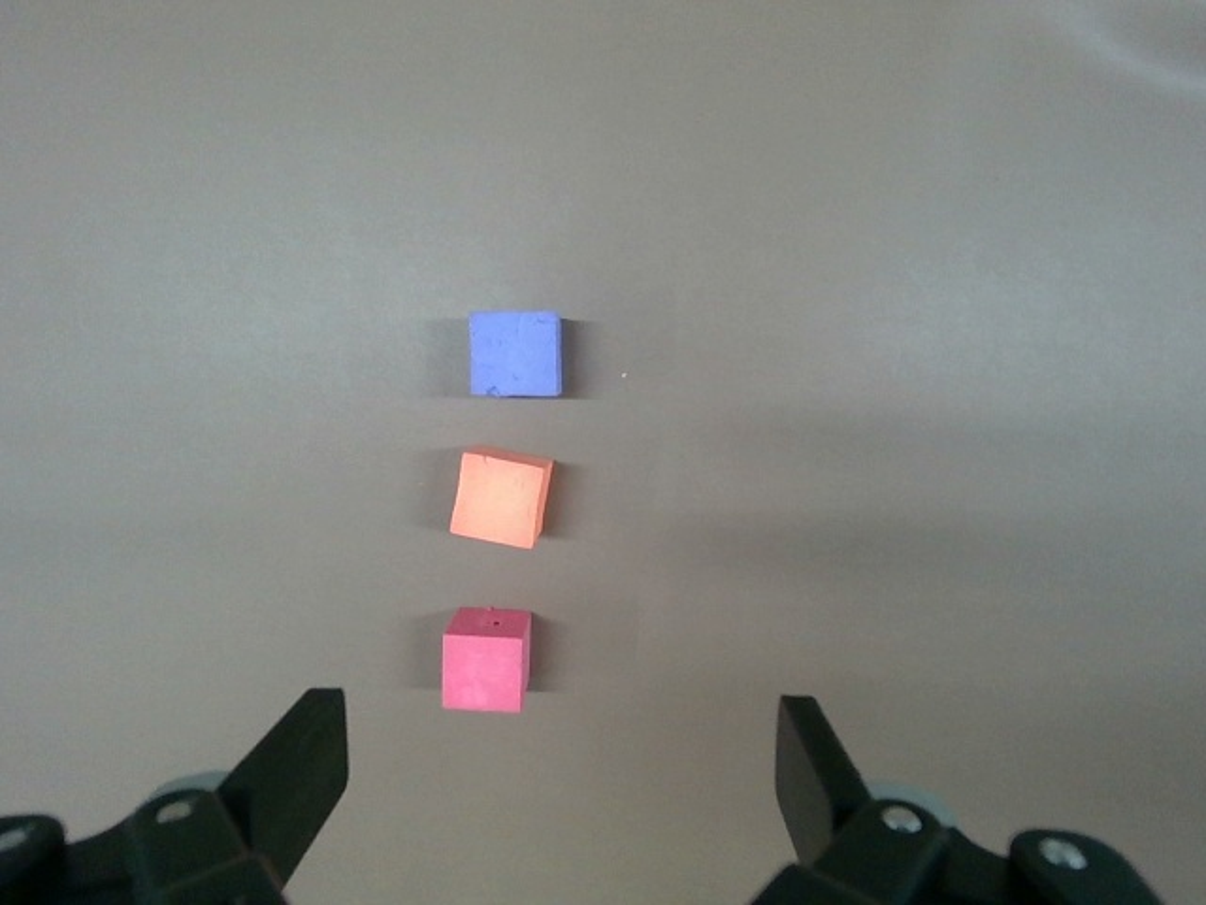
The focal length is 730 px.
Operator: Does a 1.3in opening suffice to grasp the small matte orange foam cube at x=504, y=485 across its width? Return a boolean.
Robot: False
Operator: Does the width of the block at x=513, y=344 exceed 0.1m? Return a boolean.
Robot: False
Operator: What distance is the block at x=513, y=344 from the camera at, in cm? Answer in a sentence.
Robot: The block at x=513, y=344 sits 51.2cm from the camera.
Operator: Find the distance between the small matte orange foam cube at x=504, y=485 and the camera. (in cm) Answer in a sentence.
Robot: From where the picture was taken, the small matte orange foam cube at x=504, y=485 is about 52.9cm away.
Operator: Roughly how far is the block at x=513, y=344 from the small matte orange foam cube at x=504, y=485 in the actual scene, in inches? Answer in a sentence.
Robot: The distance separating the block at x=513, y=344 and the small matte orange foam cube at x=504, y=485 is roughly 4.0in.
